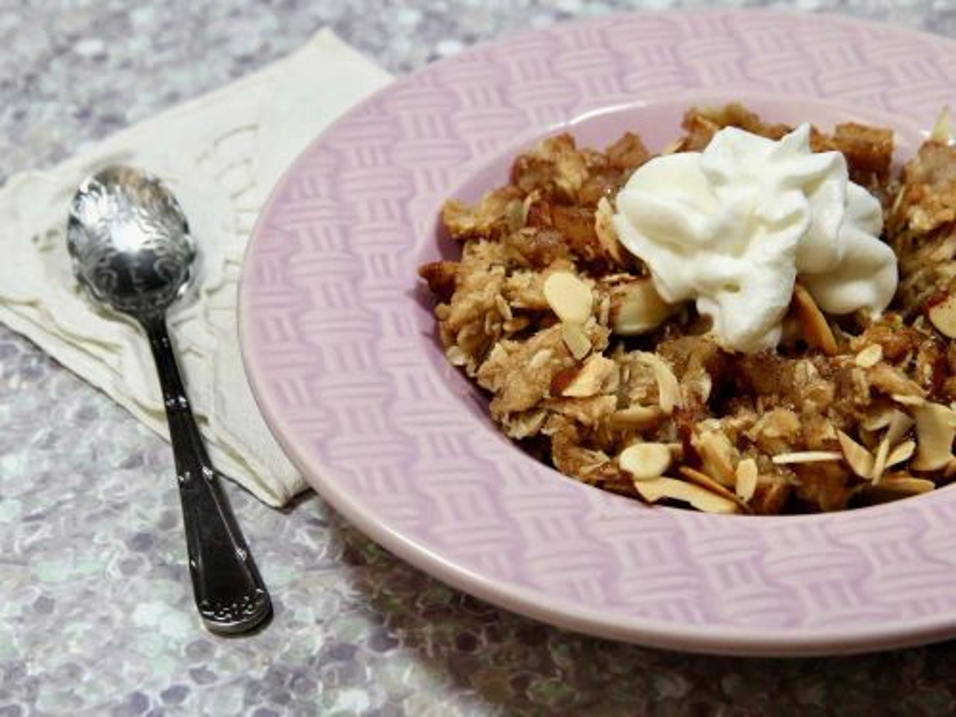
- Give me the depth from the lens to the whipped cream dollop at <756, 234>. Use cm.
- 47.9 centimeters
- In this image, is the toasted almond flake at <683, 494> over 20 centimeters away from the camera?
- yes
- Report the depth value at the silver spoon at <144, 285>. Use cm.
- 55.5 centimeters
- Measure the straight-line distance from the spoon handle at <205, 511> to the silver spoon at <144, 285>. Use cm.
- 9.0 centimeters
